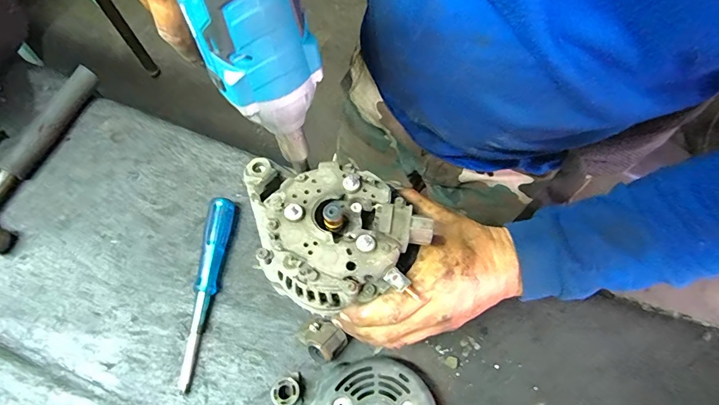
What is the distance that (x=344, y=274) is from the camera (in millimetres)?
280

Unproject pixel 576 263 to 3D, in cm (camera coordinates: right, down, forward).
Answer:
(17.3, 4.9, 31.1)

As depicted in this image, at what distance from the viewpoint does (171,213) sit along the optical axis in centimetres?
45.7

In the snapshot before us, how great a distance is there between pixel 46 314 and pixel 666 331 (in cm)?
63.2

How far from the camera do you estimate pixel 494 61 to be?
272 millimetres

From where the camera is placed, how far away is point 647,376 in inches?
14.89

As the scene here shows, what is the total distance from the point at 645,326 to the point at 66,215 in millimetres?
636

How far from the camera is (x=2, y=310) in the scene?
1.354ft

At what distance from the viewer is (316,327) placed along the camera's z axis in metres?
0.377

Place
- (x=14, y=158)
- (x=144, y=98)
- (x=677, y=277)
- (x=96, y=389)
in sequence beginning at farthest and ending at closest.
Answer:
(x=144, y=98) > (x=14, y=158) > (x=96, y=389) > (x=677, y=277)

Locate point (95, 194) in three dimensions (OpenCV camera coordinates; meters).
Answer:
(-0.303, -0.009, 0.461)

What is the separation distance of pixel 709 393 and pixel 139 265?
1.914 feet

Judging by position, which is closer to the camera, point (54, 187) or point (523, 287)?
point (523, 287)

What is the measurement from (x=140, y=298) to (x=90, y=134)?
0.228 m

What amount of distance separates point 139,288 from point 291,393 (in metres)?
0.199

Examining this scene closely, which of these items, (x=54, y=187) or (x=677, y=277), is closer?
(x=677, y=277)

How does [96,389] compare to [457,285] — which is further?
[96,389]

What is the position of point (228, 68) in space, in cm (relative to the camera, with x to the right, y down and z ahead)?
(-6.9, -7.1, 21.2)

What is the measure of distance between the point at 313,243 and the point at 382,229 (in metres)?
0.052

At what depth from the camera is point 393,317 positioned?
28.7 centimetres

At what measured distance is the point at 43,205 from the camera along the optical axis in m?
0.456

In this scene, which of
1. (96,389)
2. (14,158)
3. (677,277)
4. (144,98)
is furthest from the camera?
(144,98)

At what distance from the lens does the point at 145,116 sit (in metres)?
0.506
